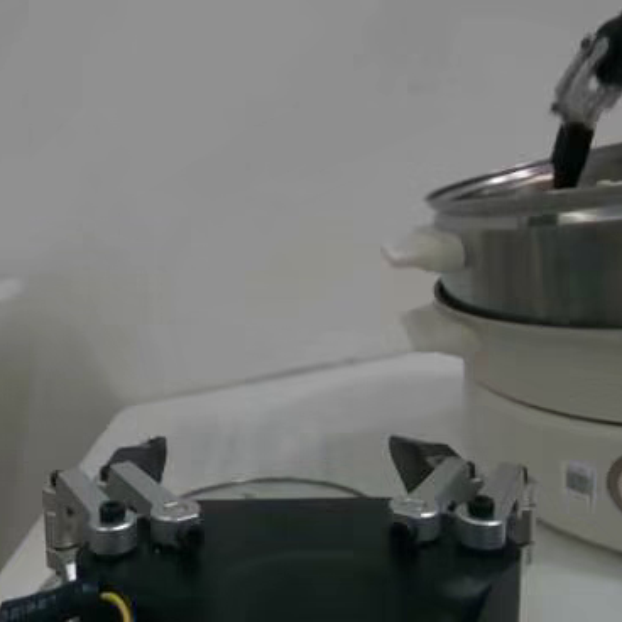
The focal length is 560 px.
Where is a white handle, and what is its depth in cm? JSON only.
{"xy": [431, 249], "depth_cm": 36.1}
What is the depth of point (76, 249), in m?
0.739
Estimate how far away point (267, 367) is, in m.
0.758
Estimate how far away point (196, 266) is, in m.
0.732
